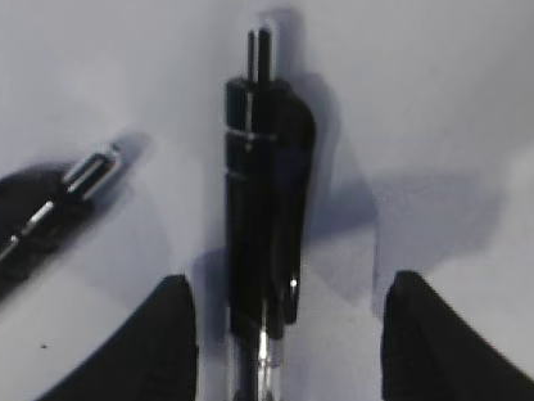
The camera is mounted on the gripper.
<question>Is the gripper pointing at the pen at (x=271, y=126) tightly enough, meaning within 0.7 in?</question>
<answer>no</answer>
